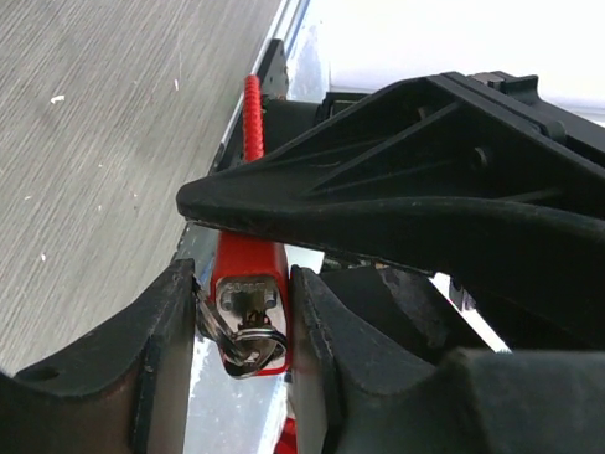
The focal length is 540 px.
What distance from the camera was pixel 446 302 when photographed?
16.6cm

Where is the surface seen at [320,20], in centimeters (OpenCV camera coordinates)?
(2.3, -27.9, 71.6)

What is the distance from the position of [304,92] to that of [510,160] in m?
0.590

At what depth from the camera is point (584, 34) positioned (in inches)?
27.32

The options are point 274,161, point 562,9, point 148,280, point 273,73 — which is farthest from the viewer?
point 562,9

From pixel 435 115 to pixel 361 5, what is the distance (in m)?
0.655

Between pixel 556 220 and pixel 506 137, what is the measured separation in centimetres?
3.3

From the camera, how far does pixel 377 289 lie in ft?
0.564

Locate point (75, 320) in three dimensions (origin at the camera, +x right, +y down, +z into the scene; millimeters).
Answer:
(-125, 51, 285)

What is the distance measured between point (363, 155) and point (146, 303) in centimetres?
6.7

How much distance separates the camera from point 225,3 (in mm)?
412

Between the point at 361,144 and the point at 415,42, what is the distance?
0.671 m

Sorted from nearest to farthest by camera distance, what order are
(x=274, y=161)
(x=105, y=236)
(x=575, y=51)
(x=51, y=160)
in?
1. (x=274, y=161)
2. (x=51, y=160)
3. (x=105, y=236)
4. (x=575, y=51)

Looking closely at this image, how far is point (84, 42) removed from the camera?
0.829ft

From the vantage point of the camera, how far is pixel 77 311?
0.285 m

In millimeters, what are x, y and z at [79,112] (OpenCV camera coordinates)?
(-113, -58, 259)

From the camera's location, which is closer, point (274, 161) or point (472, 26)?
point (274, 161)

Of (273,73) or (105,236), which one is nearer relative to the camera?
(105,236)

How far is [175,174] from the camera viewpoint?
1.233ft

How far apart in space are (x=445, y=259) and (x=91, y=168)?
220 mm

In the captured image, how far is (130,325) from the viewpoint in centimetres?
9.2

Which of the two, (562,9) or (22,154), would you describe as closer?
(22,154)

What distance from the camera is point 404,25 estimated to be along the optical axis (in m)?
0.746
